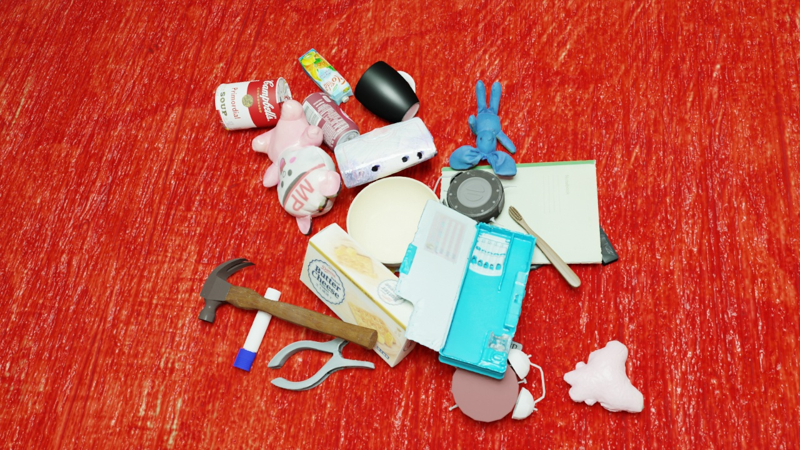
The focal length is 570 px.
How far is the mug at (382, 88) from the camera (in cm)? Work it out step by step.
Opposite edges: (363, 73), (414, 116)
Actual size across the view ≈ 12.0 cm
Size in pixels = √((414 - 363)² + (116 - 73)²) = 67 px
Depth = focal length · actual size / size in pixels = 570 · 12.0 / 67 = 102.1 cm
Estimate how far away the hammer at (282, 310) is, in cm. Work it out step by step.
Opposite edges: (205, 301), (376, 331)
Actual size across the view ≈ 26.9 cm
Size in pixels = √((376 - 205)² + (331 - 301)²) = 174 px
Depth = focal length · actual size / size in pixels = 570 · 26.9 / 174 = 88.1 cm
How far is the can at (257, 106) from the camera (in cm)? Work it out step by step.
Opposite edges: (215, 106), (291, 98)
Actual size across the view ≈ 14.2 cm
Size in pixels = √((291 - 215)² + (106 - 98)²) = 76 px
Depth = focal length · actual size / size in pixels = 570 · 14.2 / 76 = 106.5 cm
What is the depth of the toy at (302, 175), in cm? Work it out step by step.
Opposite edges: (287, 100), (307, 234)
Actual size across the view ≈ 23.3 cm
Size in pixels = √((307 - 287)² + (234 - 100)²) = 135 px
Depth = focal length · actual size / size in pixels = 570 · 23.3 / 135 = 98.4 cm
